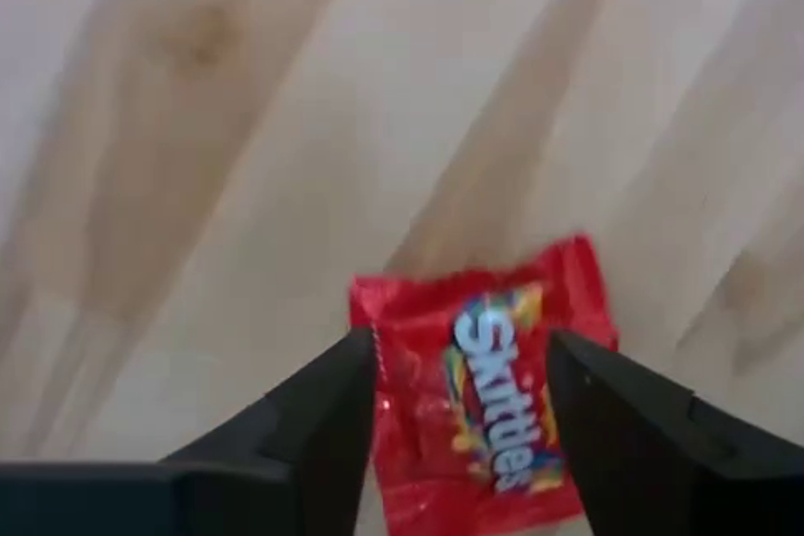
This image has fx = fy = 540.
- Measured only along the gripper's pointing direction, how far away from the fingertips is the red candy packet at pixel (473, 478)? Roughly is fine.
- 2 cm
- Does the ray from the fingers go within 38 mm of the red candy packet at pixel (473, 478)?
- nope
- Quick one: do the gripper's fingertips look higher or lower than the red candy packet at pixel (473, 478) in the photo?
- higher
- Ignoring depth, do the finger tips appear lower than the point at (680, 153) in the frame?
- yep
